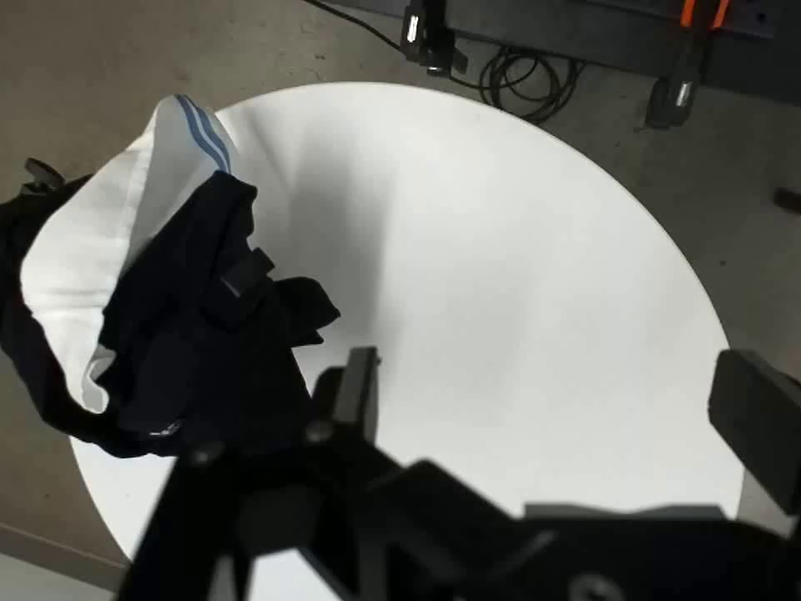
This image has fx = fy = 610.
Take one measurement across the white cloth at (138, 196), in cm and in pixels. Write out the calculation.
Actual size ≈ 26.5 cm
Edges: (53, 354), (191, 101)
Size in the image = √((191 − 53)² + (354 − 101)²) = 288 px
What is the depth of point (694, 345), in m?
0.650
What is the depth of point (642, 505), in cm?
71.3
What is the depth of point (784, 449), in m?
0.130
